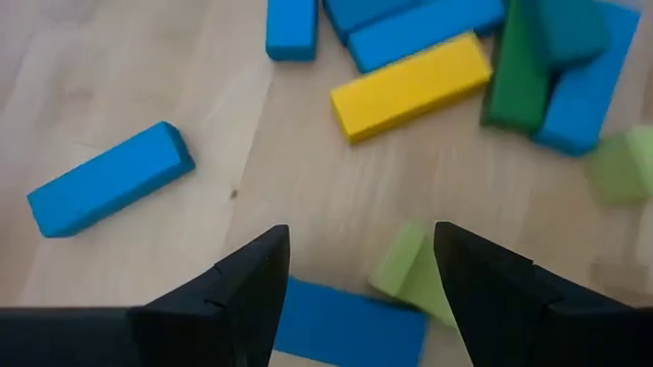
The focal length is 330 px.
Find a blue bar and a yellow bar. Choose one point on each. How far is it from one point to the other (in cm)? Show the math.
Blue bar: at (83, 197), depth ~ 15.3 cm
Yellow bar: at (436, 75), depth ~ 15.5 cm
Gap in the image plane ~ 17.5 cm
Depth gap = 15.5 - 15.3 = 0.2 cm
Distance = sqrt(gap in the image plane**2 + depth gap**2) = sqrt(17.5**2 + 0.2**2) = 17.5 cm
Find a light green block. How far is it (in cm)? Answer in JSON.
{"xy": [619, 162], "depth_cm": 14.2}
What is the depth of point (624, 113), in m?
0.163
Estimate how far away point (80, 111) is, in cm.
17.6
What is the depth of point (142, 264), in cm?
16.2
